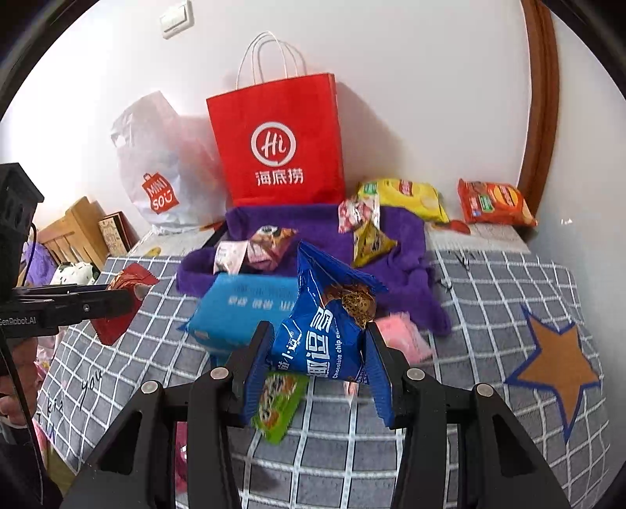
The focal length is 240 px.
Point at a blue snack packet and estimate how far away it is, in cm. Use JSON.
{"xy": [320, 338], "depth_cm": 10.1}
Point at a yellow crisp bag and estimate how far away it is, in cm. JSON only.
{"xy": [420, 198], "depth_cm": 42.5}
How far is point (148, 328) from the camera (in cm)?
28.5
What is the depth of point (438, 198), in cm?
42.8
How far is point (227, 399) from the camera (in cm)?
6.7
